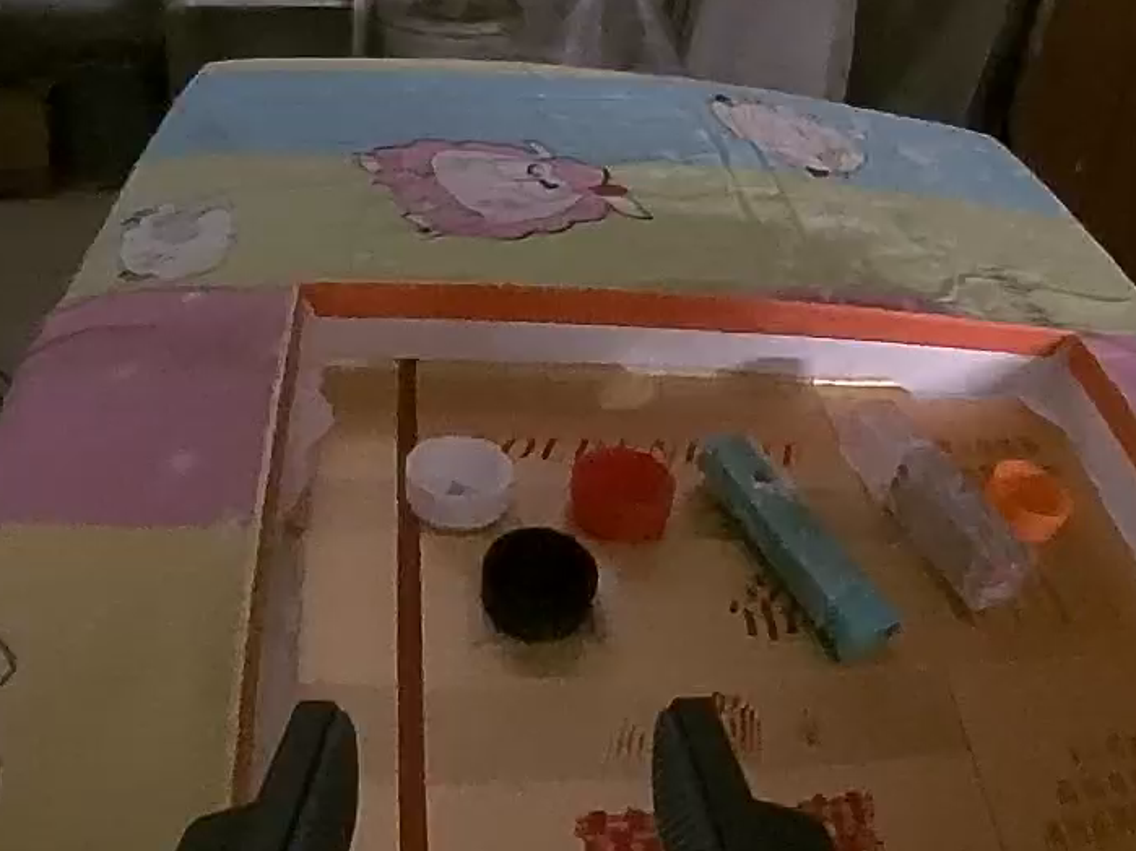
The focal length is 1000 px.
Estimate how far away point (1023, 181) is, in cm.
57.0
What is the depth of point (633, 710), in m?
0.24
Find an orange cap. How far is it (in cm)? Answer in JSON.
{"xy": [1032, 497], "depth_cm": 31.0}
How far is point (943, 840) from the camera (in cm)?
22.3
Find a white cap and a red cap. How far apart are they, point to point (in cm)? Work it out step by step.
White cap: at (460, 481), depth ≈ 28.2 cm
Red cap: at (623, 494), depth ≈ 28.3 cm
Offset in the image plane ≈ 4.6 cm
Depth offset = 28.3 - 28.2 = 0.1 cm
Total distance = sqrt(offset in the image plane^2 + depth offset^2) = sqrt(4.6^2 + 0.1^2) = 4.6 cm
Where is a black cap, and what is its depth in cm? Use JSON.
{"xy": [541, 582], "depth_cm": 25.6}
